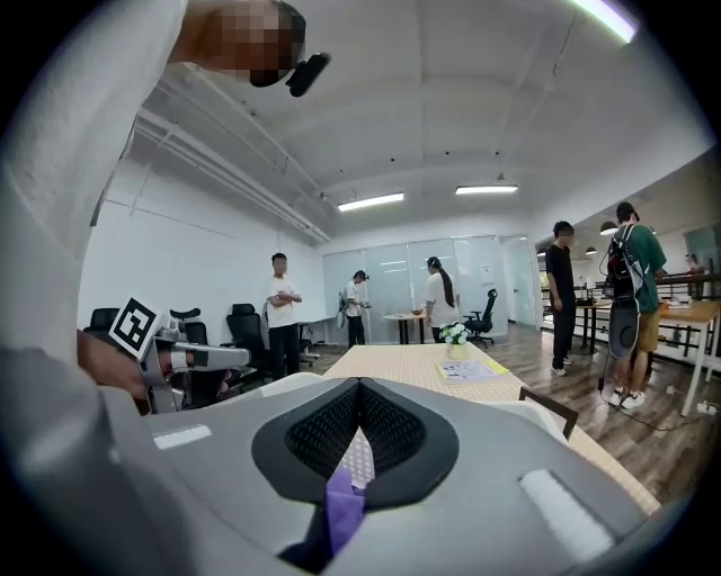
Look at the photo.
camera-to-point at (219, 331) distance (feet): 6
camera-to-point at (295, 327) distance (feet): 7
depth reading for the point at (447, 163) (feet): 8
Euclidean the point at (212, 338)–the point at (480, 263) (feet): 16
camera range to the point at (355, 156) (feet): 9
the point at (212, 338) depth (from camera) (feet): 5
